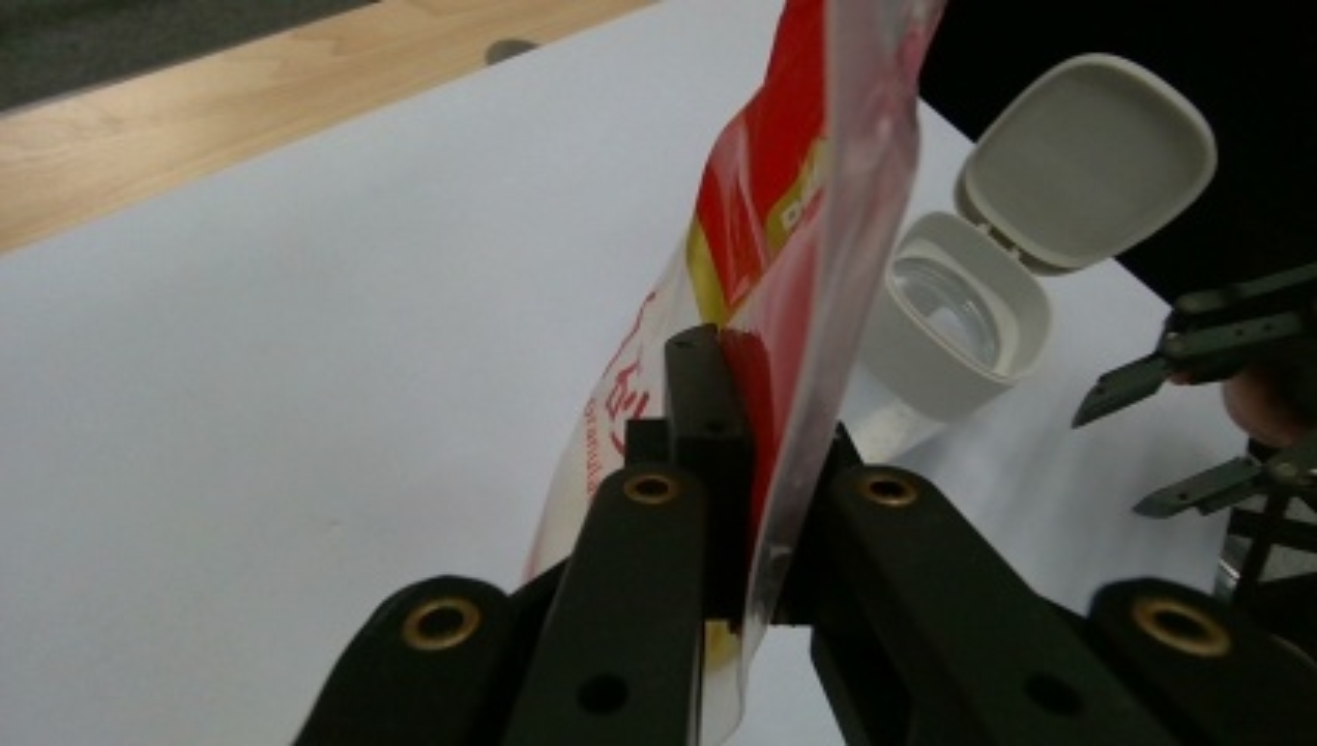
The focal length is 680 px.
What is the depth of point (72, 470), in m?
0.227
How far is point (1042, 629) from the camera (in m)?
0.054
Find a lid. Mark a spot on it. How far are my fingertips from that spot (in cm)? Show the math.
Where the fingertips would meet: at (718, 385), depth ≈ 11.2 cm
Lid: at (1091, 163), depth ≈ 26.6 cm
Forward = object depth − fingertip depth = 26.6 − 11.2 = 15.4 cm
Right of the fingertips ≈ 16.3 cm
Down from the fingertips ≈ -8.6 cm
Total distance = √(forward² + right² + down²) = √(15.4² + 16.3² + (-8.6)²) = 24.0 cm
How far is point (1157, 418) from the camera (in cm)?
43.8
